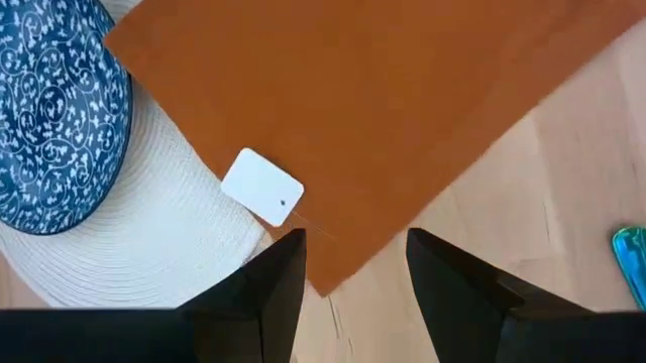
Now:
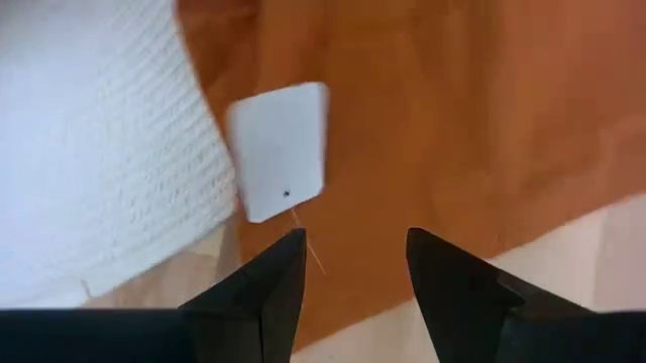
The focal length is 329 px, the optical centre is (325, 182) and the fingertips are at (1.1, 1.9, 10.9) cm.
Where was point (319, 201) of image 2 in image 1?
[305, 197]
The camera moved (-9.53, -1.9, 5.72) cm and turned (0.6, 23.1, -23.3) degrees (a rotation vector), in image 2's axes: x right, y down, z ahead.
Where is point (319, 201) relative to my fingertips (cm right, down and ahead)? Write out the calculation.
Match in image 1: (305, 197)
Lens distortion: small
Without the rotation = (305, 197) rotated by (-0.6, -23.1, 23.3) degrees = (159, 163)
Parallax in x = 159 − 319 = -160 px
Pixels from centre = 159 − 325 = -166 px
Depth = (focal length × move right − pixels from centre × move ahead) / parallax = (329 × (-9.53) − (-166) × 5.72) / (-160) = (-3135.37 − (-949.52)) / (-160) = -2185.85 / (-160) = 13.7 cm
Right of the camera = (x − centre x) × depth / focal length = (319 − 325) × 13.7 / 329 = -0.2 cm
Down from the camera = (y − centre y) × depth / focal length = (201 − 182) × 13.7 / 329 = 0.8 cm
Offset = (right, down, depth) − fingertips = (-0.2, 0.8, 13.7) − (1.1, 1.9, 10.9) = (-1.3, -1.1, 2.8) cm
Between the fingers? no
